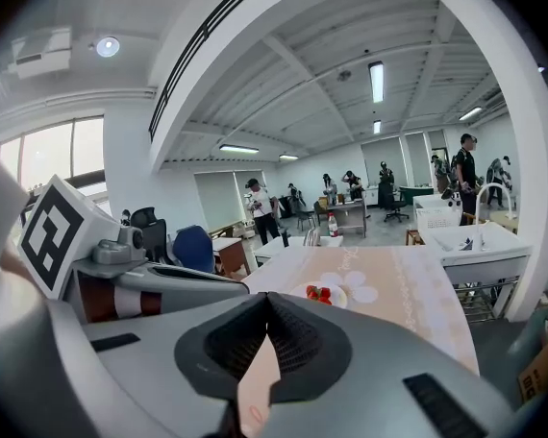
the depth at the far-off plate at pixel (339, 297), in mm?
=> About 323 millimeters
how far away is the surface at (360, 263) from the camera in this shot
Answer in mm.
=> About 434 millimeters
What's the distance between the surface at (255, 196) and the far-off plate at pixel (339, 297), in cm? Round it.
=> About 248 centimeters
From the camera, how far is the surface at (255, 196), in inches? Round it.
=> About 105 inches
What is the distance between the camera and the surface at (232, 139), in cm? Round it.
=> About 300 centimeters
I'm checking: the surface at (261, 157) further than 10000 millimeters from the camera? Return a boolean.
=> False
